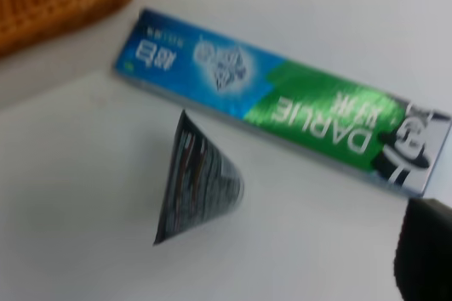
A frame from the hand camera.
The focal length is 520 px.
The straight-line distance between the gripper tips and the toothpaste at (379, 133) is 255 mm.
